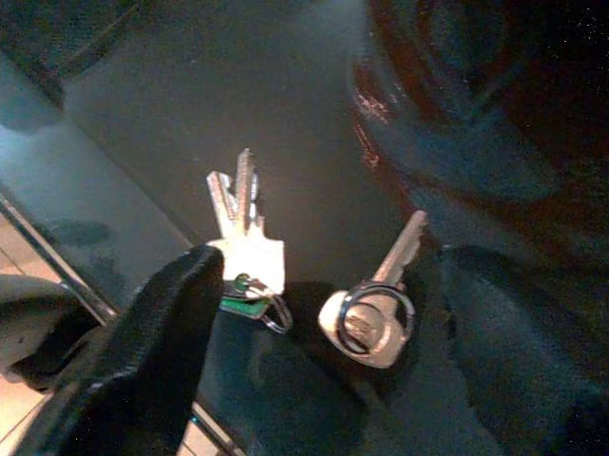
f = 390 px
(1) Does the photo show a single key?
Solution: Yes.
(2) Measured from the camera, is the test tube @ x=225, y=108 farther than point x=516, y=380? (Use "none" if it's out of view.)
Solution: none
(3) Which is at a greater distance from the camera, point x=502, y=375 or the keys @ x=249, y=249? (Use "none" if it's out of view.)
Solution: The keys @ x=249, y=249.
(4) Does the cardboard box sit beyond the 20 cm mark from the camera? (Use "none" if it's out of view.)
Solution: none
(5) I'd like the distance from the camera to point x=389, y=424. Report lengths in cm.
Solution: 11.0 cm.
